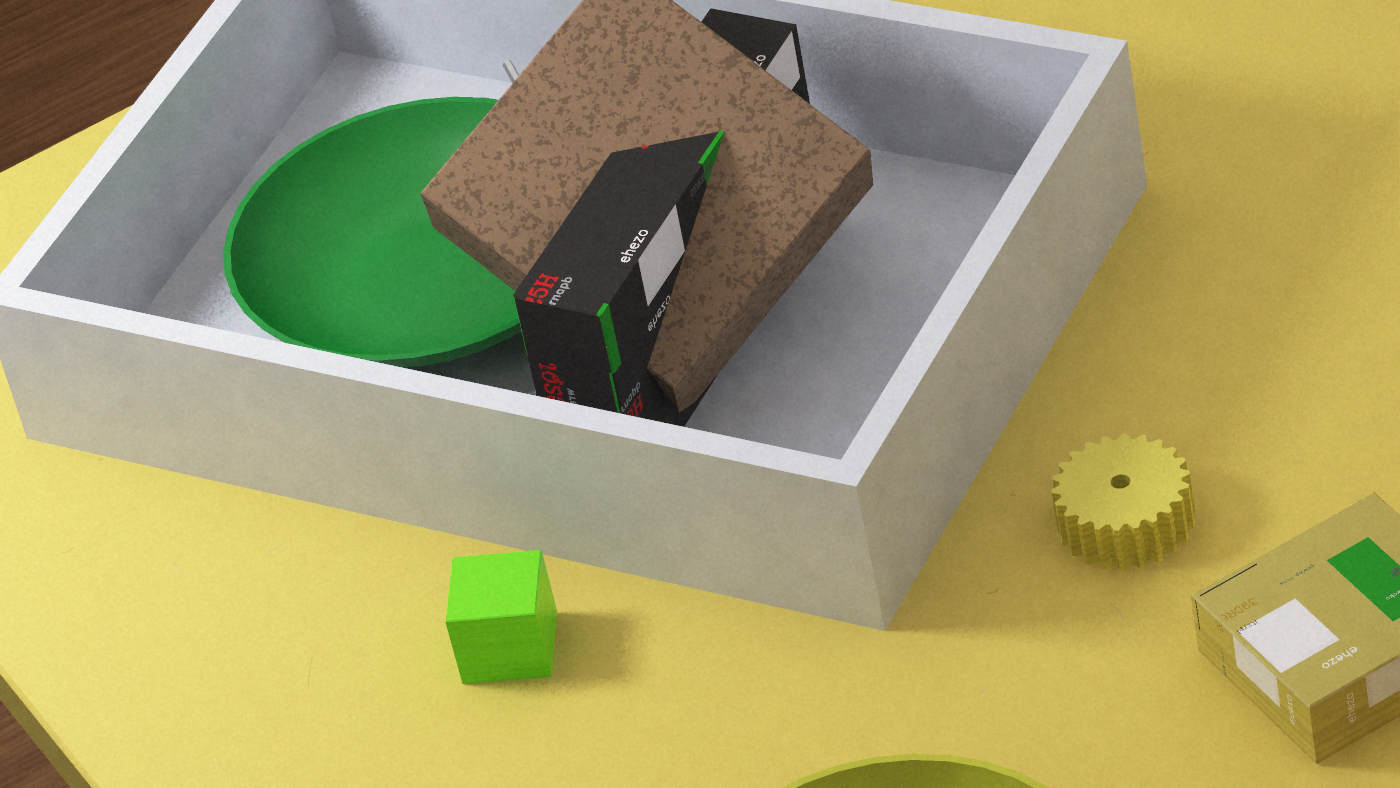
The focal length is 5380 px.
Query: Depth reading at the block at (501, 617) (metres)? Digits only.
Result: 1.99
Query: Find the distance between the bowl at (367, 243) and the camera. (in metres) Digits only.
Result: 2.20
Query: Depth estimate for the box at (641, 101), please. (in metres) Digits only.
Result: 2.07
Query: Camera-to-spot at pixel (242, 567) range (metres)? Digits only.
Result: 2.08
Query: Report the depth value at the gear at (1123, 502). (in metres) Digits only.
Result: 2.00
